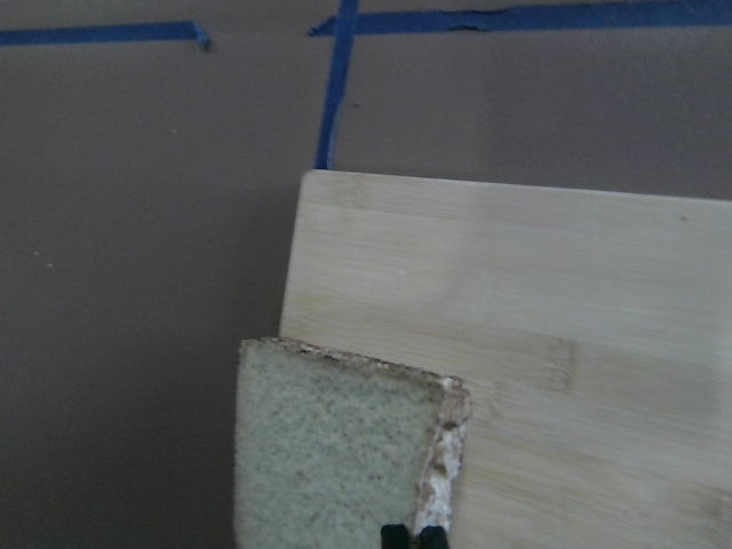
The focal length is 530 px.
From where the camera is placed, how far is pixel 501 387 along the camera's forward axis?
199 millimetres

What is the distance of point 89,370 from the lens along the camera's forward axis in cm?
29.3

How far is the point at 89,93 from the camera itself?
309mm

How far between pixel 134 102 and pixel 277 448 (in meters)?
0.216

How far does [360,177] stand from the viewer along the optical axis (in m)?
0.228

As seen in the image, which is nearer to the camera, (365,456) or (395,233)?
(365,456)

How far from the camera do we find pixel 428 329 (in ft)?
0.693

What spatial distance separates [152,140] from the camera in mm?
290

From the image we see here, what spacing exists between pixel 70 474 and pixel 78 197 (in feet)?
0.513

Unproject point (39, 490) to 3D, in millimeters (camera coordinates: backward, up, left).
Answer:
(-300, -124, 187)

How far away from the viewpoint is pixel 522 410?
196 millimetres

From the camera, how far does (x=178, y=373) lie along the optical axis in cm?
27.1

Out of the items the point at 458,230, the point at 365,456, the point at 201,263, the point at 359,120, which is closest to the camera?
the point at 365,456

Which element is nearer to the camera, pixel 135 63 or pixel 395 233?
pixel 395 233

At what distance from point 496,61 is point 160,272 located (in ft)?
0.643

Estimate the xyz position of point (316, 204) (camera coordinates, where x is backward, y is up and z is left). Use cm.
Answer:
(-23.3, 3.0, 2.3)

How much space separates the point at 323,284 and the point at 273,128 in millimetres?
88

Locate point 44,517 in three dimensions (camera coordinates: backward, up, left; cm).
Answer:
(-29.7, -13.8, 18.3)

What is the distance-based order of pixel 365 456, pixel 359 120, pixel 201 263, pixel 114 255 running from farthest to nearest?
pixel 114 255 > pixel 201 263 > pixel 359 120 > pixel 365 456

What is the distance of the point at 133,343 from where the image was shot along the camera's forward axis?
0.932ft

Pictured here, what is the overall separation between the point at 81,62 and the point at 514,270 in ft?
0.922

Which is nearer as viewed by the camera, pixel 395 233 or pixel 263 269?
pixel 395 233

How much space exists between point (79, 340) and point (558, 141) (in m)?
0.270
